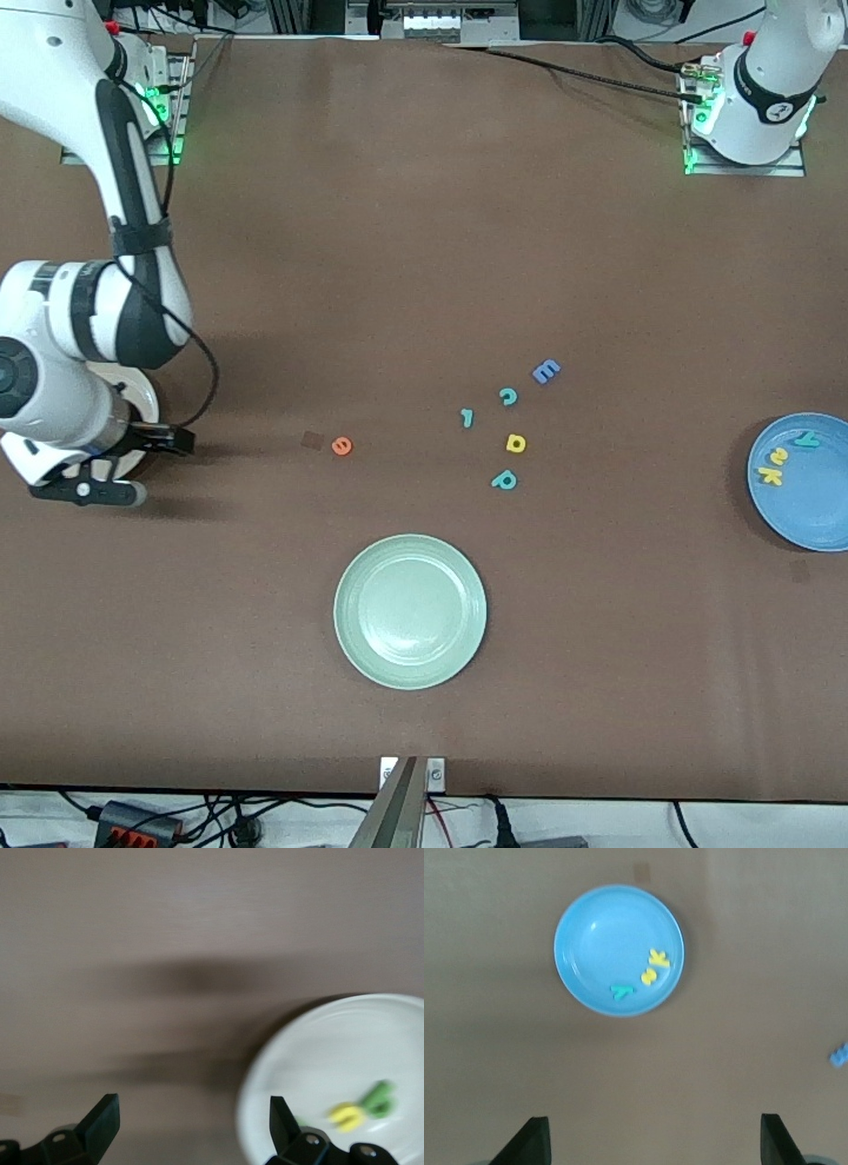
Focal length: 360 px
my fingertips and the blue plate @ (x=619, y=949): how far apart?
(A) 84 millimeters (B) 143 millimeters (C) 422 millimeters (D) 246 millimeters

(C) 422 millimeters

